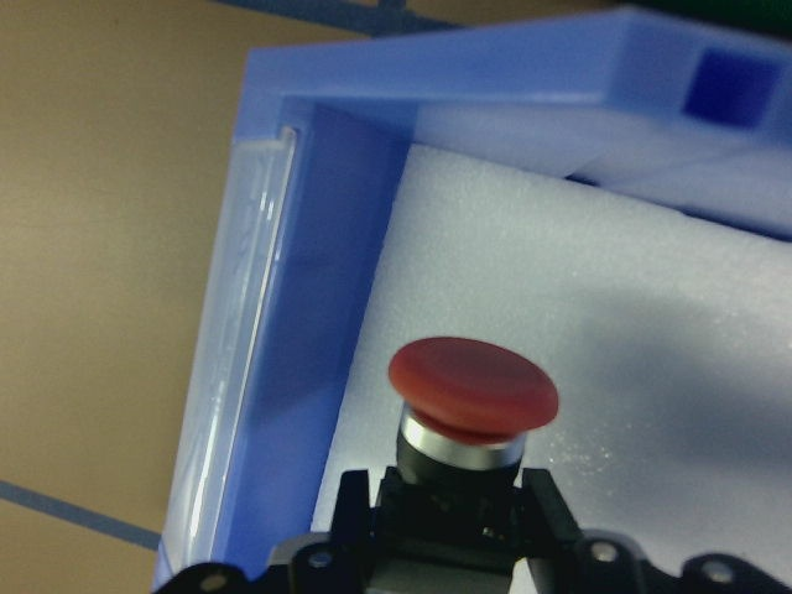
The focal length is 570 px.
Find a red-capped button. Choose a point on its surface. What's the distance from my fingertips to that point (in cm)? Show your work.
Where the fingertips would meet: pixel (443, 505), depth ~ 16.0 cm
Red-capped button: pixel (474, 390), depth ~ 13.5 cm
Ahead = object depth - fingertip depth = 13.5 - 16.0 = -2.5 cm
Right of the fingertips ~ 0.5 cm
Down from the fingertips ~ -3.6 cm
Straight-line distance = sqrt(ahead**2 + right**2 + down**2) = sqrt((-2.5)**2 + 0.5**2 + (-3.6)**2) = 4.4 cm
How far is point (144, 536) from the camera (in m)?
0.263
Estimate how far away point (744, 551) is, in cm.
20.2
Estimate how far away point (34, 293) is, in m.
0.252
